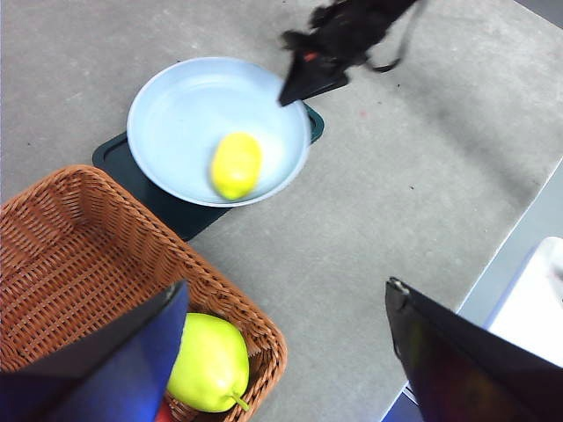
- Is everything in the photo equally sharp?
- No, the dark shapes at the top and bottom edges are blurred while most of the scene is fairly clear.
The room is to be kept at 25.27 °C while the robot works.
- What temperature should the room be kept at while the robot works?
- 25.27 °C
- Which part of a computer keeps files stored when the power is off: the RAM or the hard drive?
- The hard drive
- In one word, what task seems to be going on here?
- Sorting
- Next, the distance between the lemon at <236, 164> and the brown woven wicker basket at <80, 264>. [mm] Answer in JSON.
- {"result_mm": 189}
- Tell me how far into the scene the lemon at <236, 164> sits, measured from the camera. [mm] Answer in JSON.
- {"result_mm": 443}
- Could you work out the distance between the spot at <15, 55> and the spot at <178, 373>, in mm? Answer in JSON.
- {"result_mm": 502}
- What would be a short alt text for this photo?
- Fruit in a basket and on a plate
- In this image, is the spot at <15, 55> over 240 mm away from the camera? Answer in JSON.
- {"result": true}
